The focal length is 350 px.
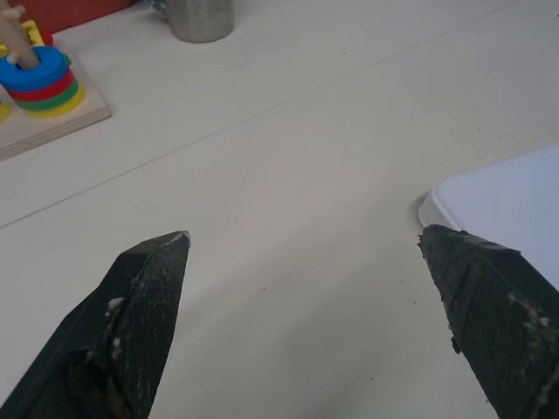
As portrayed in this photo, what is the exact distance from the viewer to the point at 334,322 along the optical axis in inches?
7.27

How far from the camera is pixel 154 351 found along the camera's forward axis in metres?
0.073

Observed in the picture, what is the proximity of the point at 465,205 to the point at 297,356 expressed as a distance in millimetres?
136

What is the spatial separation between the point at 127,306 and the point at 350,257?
165 millimetres

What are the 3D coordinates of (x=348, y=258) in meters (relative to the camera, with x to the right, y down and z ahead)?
(0.041, 0.028, 0.211)

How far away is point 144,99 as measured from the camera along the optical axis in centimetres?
31.1

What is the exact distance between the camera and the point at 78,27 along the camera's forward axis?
0.383m

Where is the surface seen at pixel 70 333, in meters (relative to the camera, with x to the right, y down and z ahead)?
(-0.036, 0.021, 0.058)

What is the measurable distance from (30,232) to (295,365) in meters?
0.193

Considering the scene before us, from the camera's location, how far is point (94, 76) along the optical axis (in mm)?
330

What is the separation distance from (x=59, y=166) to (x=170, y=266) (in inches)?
9.20

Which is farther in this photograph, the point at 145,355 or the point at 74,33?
the point at 74,33

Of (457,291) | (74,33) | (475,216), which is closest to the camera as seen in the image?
(457,291)

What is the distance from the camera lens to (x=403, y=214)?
0.755ft

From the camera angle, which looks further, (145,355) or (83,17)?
(83,17)

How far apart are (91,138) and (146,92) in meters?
0.068

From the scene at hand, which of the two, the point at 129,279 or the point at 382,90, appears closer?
the point at 129,279

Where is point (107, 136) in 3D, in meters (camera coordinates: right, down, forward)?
(-0.141, -0.062, 0.283)

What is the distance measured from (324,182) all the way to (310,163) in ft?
0.072

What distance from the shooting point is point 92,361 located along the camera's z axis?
0.055 m

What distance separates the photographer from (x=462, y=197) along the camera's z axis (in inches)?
8.52

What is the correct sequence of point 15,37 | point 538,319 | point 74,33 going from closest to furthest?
1. point 538,319
2. point 15,37
3. point 74,33

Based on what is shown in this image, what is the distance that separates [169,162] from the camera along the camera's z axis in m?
0.265
